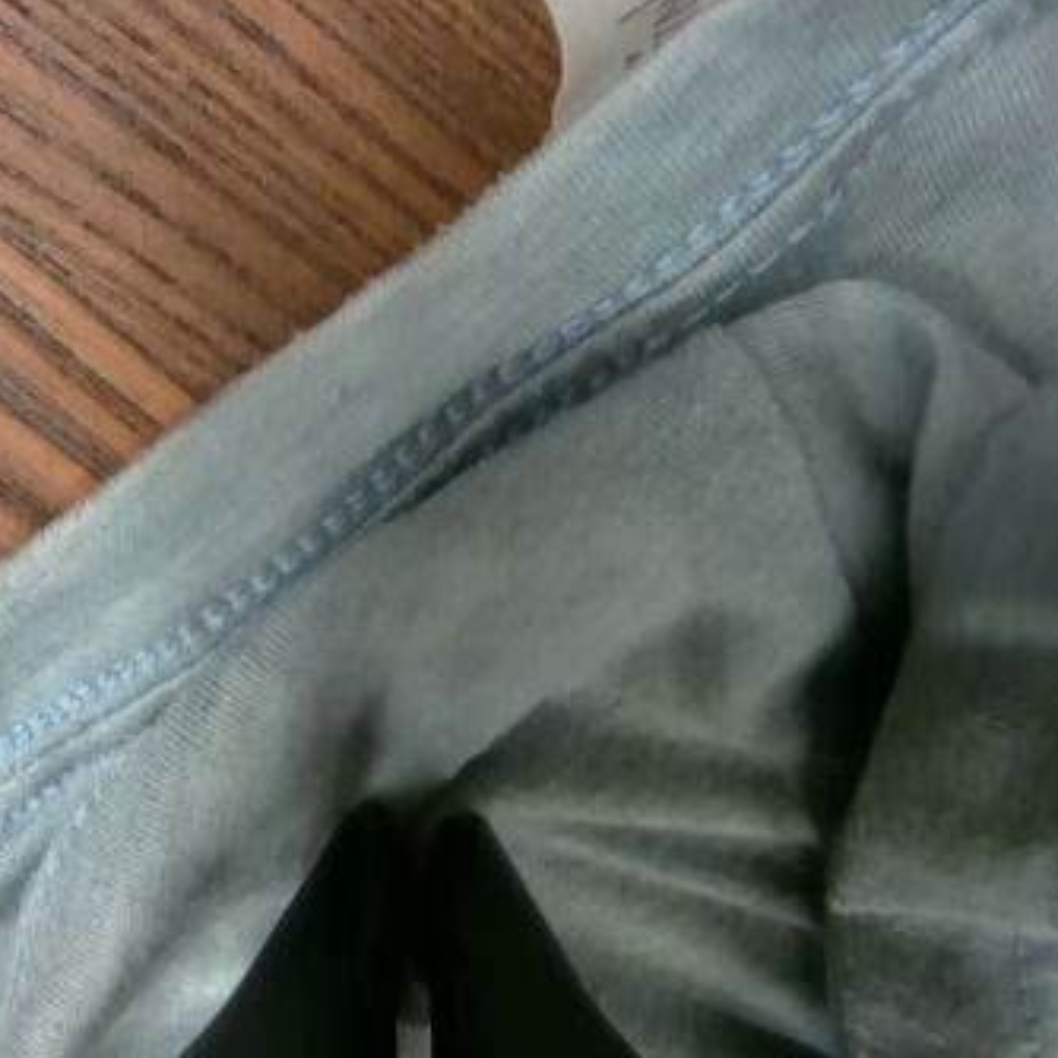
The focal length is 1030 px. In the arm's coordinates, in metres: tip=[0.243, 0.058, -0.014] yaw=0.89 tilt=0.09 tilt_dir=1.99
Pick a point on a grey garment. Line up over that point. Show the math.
Grey garment: at (809, 530)
Where the gripper would land: (409, 853)
Offset right in the picture ~ 0.033 m
Offset up in the picture ~ 0.033 m
Picture right, in the arm's axes = (cos(yaw), sin(yaw)) = (cos(0.89), sin(0.89)) = (0.629, 0.777)
Picture up, in the arm's axes = (-sin(yaw), cos(yaw)) = (-0.777, 0.629)
Move = offset right * picture right + offset up * picture up = 0.033 * (0.629, 0.777) + 0.033 * (-0.777, 0.629) = (-0.005, 0.046) m
Goal = tip + move = (0.243, 0.058) + (-0.005, 0.046) = (0.238, 0.104) m
Length of the move = sqrt((-0.005)**2 + 0.046**2) = 0.046 m
Already lined up (within 0.02 m)? 0.046 >= 0.02, so no
